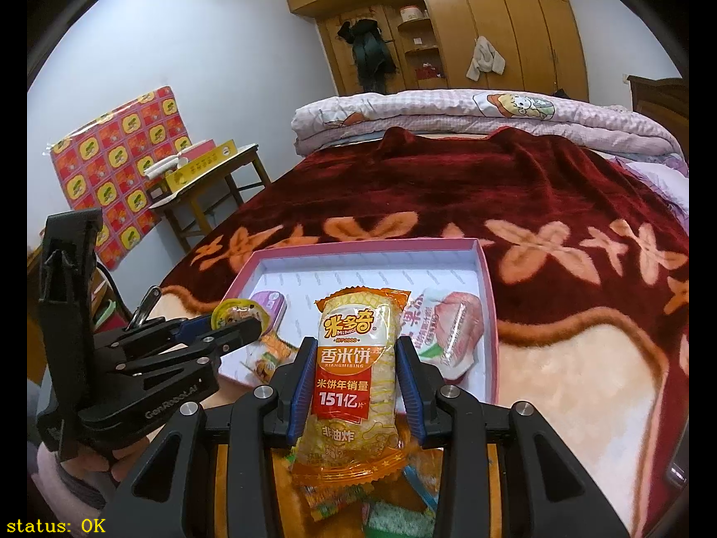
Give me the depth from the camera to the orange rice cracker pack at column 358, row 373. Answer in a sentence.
The orange rice cracker pack at column 358, row 373 lies at roughly 103 mm from the camera.
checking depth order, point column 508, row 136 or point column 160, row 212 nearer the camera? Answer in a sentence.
Looking at point column 508, row 136 and point column 160, row 212, what sits nearer the lens is point column 508, row 136.
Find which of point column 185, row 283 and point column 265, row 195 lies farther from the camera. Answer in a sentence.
As for point column 185, row 283 and point column 265, row 195, the farther away is point column 265, row 195.
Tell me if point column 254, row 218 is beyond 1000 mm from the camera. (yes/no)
No.
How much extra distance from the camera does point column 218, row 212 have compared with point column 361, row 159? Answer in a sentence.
From the camera, point column 218, row 212 is more distant than point column 361, row 159 by 889 mm.
